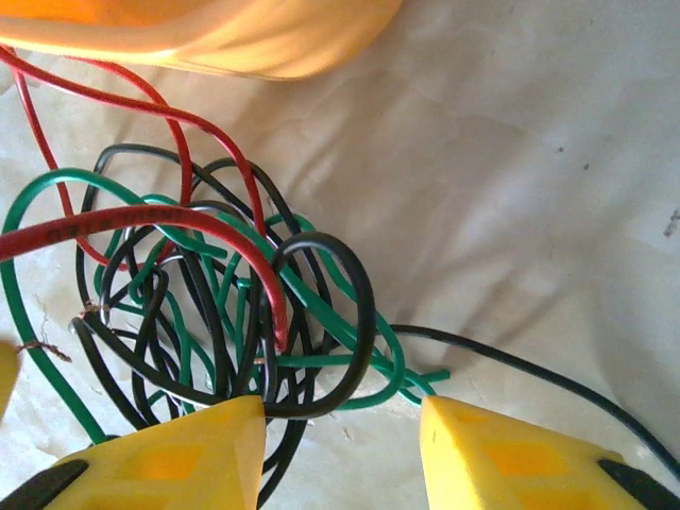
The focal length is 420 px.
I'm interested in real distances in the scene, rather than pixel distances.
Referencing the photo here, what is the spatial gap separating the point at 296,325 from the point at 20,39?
103mm

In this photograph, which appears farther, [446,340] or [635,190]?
[446,340]

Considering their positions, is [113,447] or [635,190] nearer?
[113,447]

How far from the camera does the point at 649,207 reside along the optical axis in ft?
0.35

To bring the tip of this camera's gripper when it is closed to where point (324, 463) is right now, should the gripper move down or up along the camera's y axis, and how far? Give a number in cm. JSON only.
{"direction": "down", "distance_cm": 3.9}

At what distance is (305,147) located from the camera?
0.14 metres

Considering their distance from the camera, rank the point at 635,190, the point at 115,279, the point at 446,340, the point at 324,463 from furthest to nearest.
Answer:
the point at 115,279, the point at 324,463, the point at 446,340, the point at 635,190

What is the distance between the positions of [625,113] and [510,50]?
3.4 centimetres

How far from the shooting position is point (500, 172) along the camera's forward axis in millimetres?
120

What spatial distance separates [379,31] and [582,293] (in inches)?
3.79

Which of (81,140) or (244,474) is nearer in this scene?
(244,474)

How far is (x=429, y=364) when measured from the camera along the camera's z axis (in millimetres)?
134

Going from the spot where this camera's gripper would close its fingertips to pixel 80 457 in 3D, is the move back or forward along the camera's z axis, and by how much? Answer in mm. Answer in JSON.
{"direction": "back", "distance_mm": 28}

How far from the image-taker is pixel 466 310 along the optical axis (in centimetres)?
12.7

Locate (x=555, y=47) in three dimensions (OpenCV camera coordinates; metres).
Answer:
(0.058, -0.057, 0.111)

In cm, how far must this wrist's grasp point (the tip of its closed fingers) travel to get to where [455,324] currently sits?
5.2

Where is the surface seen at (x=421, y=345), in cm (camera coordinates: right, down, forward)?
(2.6, 2.8, 13.4)

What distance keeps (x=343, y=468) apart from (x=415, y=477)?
26 mm

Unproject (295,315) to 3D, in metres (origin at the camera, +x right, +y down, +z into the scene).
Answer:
(-0.015, 0.019, 0.141)

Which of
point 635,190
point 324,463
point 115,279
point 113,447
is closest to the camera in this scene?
point 113,447

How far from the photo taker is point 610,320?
11.3 centimetres

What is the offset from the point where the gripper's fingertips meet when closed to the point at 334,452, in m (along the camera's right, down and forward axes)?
(-0.003, 0.034, 0.057)

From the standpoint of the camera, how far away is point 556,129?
4.45 inches

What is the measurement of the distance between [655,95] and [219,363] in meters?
0.14

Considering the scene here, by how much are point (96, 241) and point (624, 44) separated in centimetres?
20.1

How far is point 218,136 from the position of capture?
13.8cm

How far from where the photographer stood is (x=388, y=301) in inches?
5.37
